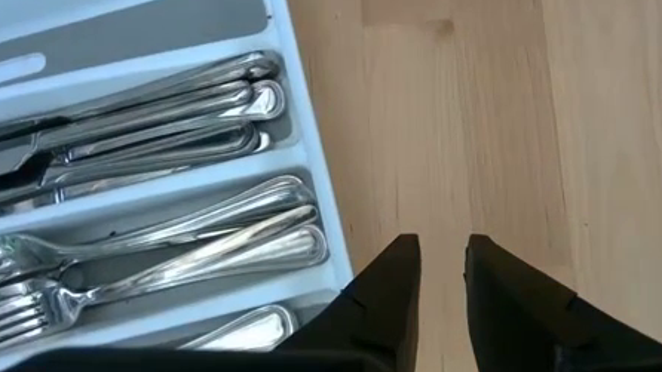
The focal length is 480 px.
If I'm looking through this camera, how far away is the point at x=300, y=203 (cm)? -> approximately 23.2 cm
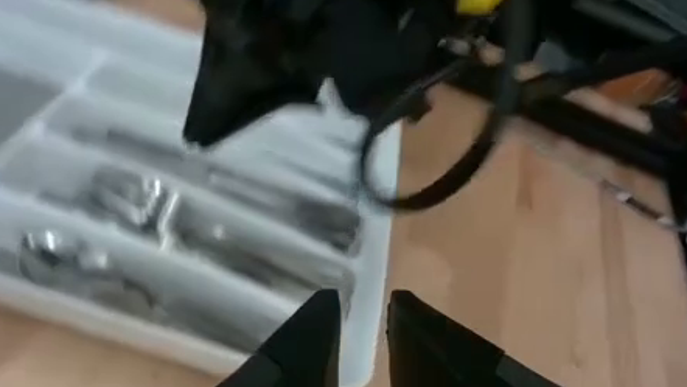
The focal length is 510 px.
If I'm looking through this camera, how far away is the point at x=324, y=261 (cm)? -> approximately 36.8 cm
